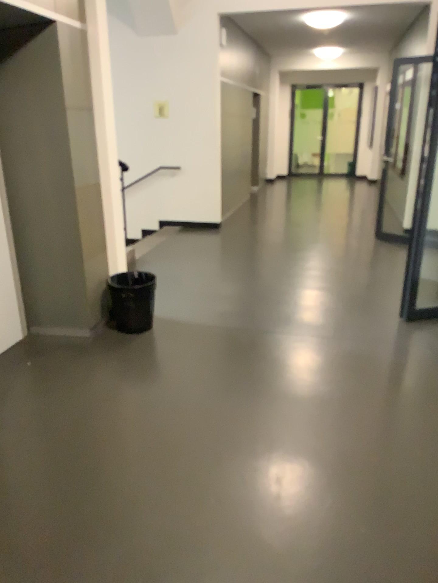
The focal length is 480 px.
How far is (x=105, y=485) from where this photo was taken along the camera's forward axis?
2100 mm

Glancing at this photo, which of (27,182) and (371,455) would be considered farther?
(27,182)

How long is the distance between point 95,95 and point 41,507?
8.37 ft

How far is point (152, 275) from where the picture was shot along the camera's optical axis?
4234 millimetres

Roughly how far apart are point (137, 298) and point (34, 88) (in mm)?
1529

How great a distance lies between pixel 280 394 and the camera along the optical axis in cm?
281

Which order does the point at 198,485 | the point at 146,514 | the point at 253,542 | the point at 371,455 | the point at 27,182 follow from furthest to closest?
1. the point at 27,182
2. the point at 371,455
3. the point at 198,485
4. the point at 146,514
5. the point at 253,542

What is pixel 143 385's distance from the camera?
2.92 m

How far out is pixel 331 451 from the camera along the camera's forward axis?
91.0 inches

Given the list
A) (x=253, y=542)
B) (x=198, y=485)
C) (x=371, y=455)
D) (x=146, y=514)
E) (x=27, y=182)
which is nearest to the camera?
(x=253, y=542)

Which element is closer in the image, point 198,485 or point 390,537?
point 390,537

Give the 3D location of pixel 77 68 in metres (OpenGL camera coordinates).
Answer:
(-0.92, 1.43, -3.16)

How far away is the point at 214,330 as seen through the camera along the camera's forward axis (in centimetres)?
367

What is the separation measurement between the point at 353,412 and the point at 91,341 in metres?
1.90

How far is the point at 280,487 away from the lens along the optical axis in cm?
208

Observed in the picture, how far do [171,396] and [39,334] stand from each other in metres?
1.34

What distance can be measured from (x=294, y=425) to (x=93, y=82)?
254 cm

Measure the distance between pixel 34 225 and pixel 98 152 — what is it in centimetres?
67

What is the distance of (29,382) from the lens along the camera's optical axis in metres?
2.94

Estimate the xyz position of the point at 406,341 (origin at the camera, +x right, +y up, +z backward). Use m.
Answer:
(1.34, -0.40, -3.44)

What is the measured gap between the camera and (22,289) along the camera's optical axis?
138 inches

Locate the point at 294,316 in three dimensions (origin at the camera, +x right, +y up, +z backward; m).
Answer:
(0.61, -0.25, -3.88)

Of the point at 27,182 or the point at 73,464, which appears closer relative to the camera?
the point at 73,464
